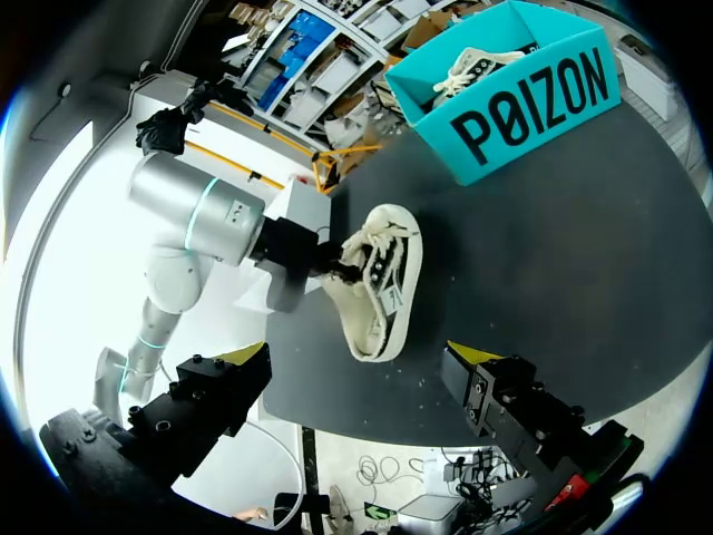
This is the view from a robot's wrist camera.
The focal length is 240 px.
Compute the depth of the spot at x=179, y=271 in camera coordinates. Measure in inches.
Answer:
9.7 inches
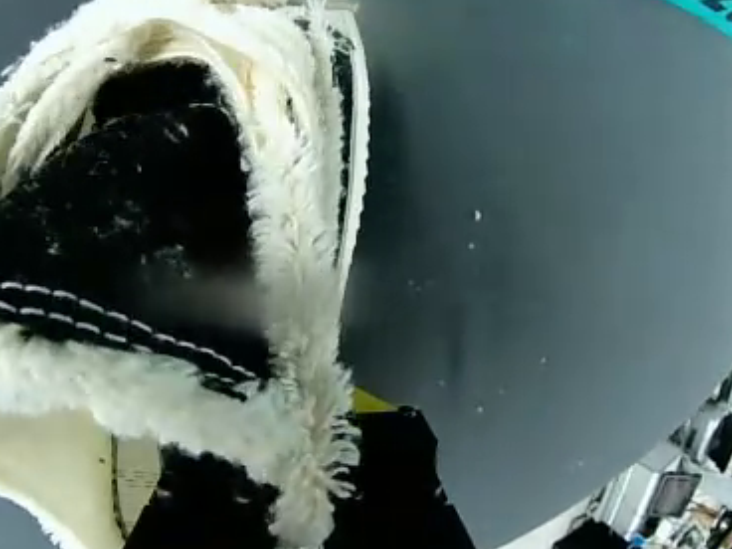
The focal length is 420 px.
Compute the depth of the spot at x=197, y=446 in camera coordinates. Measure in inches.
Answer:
2.6 inches
